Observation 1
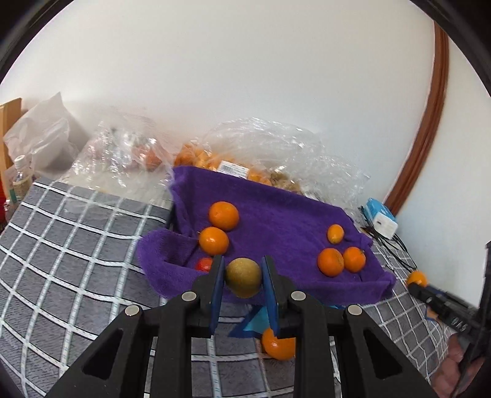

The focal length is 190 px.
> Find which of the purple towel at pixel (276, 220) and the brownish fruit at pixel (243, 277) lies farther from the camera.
the purple towel
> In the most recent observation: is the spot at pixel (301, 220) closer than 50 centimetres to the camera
yes
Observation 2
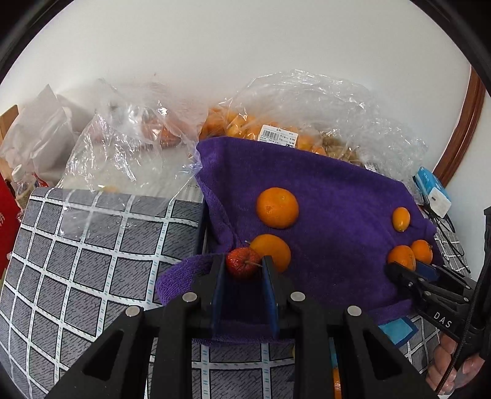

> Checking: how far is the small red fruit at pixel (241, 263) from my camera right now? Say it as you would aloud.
eleven centimetres
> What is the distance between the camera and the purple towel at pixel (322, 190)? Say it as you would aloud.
twenty-three centimetres
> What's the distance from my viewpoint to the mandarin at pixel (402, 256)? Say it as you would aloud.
fifteen centimetres
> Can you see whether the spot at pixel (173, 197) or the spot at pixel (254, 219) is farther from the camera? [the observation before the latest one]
the spot at pixel (254, 219)
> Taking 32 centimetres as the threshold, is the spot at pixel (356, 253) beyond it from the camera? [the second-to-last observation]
no
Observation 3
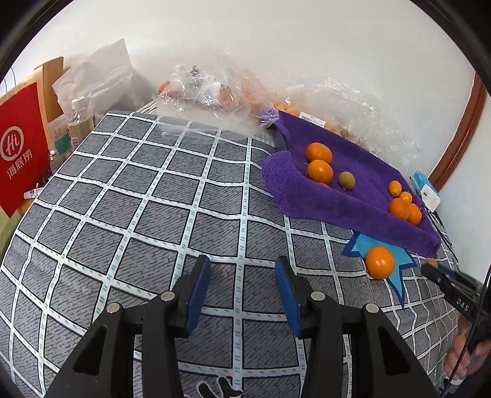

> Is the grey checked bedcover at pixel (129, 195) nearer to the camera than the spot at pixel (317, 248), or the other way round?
the grey checked bedcover at pixel (129, 195)
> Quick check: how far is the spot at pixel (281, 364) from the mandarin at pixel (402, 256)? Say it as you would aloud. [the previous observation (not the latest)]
sixteen centimetres
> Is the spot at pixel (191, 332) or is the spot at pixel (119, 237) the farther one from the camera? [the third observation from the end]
the spot at pixel (119, 237)
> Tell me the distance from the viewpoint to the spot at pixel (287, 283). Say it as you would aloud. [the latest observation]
nine centimetres
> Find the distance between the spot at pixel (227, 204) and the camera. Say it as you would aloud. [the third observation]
sixteen centimetres
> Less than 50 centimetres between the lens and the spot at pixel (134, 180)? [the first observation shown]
yes
